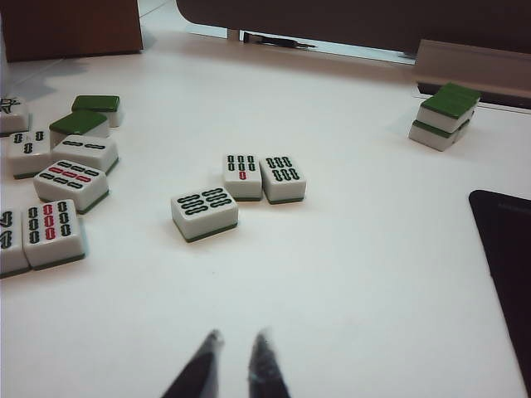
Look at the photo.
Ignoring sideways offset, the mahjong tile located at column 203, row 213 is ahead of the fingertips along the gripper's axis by 18.2 cm.
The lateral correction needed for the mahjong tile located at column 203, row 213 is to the left.
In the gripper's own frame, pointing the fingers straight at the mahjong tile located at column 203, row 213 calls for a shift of 4.5 cm to the left and 6.9 cm down.
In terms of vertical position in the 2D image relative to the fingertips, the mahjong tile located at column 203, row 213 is further up.
